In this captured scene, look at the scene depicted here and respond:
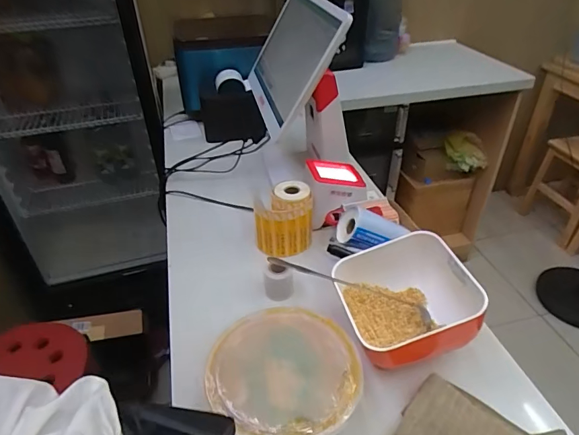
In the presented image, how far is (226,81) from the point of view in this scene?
109.8cm

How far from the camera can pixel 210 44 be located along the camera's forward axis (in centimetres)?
114.2

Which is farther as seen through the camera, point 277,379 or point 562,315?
point 562,315

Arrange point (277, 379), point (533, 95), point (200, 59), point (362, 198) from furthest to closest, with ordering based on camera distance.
point (533, 95)
point (200, 59)
point (362, 198)
point (277, 379)

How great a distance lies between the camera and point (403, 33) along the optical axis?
1.677 m

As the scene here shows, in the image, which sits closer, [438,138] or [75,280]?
[75,280]

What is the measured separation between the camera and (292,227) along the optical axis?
2.408ft

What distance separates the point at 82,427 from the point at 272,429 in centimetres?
17.8

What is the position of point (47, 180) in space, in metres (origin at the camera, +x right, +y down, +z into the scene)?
(-0.971, -0.147, 1.670)

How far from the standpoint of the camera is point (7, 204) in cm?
146.6

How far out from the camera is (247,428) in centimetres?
40.8

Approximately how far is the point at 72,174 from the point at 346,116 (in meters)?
1.114

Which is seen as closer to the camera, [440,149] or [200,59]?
[200,59]

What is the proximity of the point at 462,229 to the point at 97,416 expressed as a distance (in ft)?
6.251

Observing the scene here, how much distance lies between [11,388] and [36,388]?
0.85 inches

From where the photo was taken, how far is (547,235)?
2174 mm

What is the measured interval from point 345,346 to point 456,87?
1228 millimetres

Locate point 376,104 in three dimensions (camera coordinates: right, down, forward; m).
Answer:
(0.292, -0.380, 1.415)

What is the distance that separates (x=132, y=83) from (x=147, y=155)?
0.815 feet

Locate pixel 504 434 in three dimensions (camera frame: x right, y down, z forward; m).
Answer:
(0.242, 0.244, 0.475)

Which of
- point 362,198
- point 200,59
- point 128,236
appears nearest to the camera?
point 362,198

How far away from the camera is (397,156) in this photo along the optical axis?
174.3 cm

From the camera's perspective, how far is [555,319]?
185.3 centimetres
